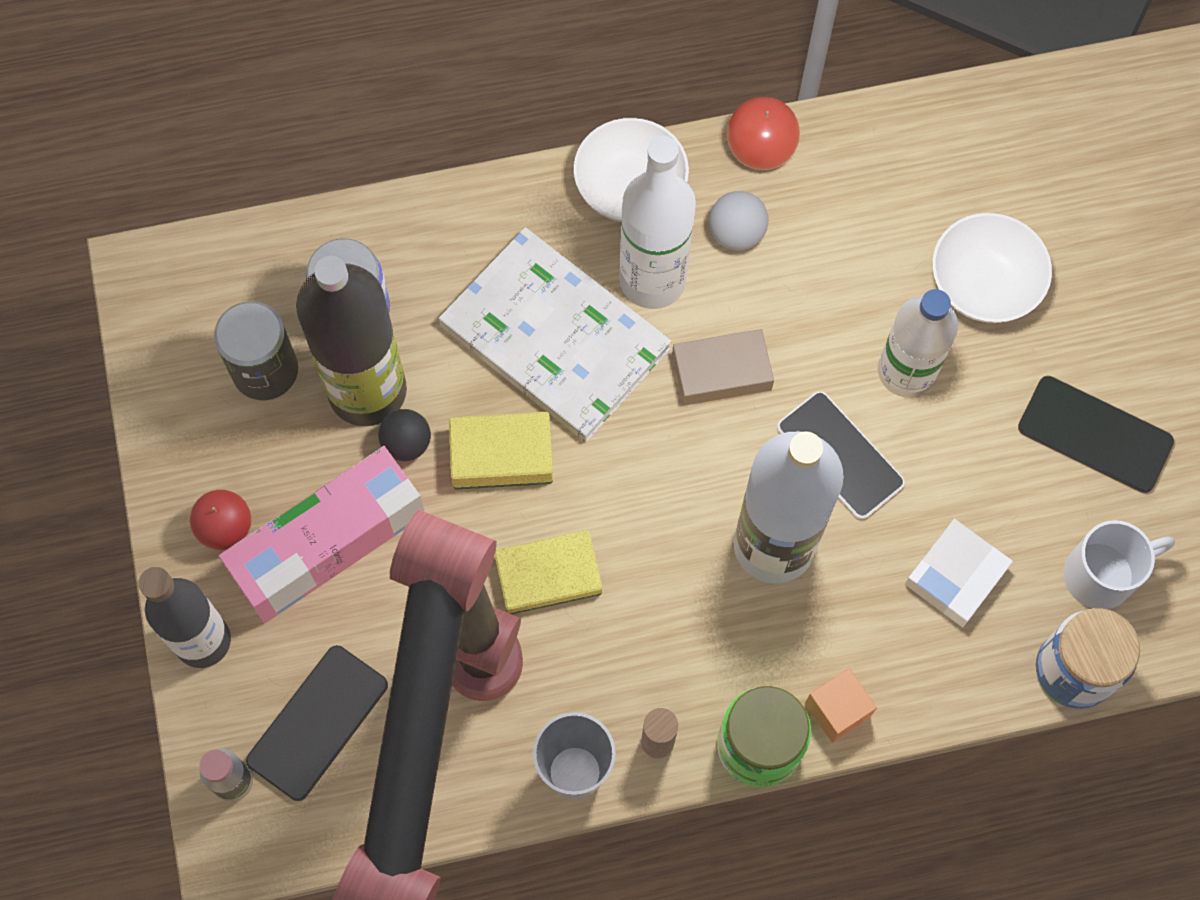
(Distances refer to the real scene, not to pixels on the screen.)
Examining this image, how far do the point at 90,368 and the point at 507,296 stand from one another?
1022 millimetres

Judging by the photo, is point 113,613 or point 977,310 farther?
point 113,613

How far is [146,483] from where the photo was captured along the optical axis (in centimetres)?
202.5

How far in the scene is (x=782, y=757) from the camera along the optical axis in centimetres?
182.6

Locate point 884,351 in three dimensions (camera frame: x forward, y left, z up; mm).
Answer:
(2025, -309, 107)

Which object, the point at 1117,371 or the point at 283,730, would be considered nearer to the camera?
the point at 283,730

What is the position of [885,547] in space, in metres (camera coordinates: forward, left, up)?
(2.005, -0.307, -0.105)

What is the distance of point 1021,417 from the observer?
2.050m

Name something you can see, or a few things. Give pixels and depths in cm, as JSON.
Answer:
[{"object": "phone", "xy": [317, 723], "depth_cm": 193.0}, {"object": "box", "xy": [958, 572], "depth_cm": 196.7}]

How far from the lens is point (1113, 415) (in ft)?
6.721

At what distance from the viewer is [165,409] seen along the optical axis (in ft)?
6.736

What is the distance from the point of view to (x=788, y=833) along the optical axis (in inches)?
103.02

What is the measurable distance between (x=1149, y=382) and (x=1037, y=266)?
0.584 feet

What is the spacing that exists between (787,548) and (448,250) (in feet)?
1.792

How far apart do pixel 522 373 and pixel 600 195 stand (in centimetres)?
24.2

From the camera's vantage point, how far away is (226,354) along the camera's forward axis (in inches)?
77.05

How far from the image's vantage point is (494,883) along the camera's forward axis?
2.591m

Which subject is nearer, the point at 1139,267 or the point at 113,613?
the point at 1139,267
